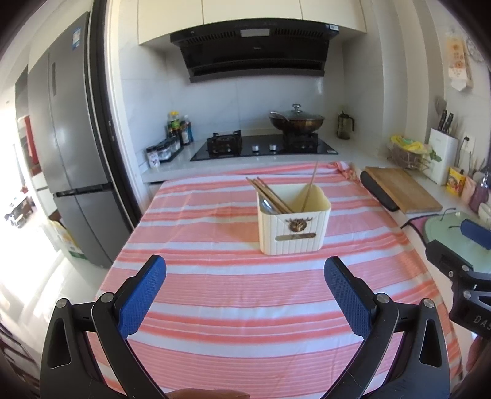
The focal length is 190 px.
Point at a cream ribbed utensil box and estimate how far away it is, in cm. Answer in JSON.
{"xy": [288, 233], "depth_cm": 40.4}
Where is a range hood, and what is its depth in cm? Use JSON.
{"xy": [263, 46], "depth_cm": 81.9}
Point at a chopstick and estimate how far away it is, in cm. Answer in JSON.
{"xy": [307, 194], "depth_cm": 47.0}
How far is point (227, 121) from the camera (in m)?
1.255
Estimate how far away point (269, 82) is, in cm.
108.9
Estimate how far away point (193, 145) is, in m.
1.183
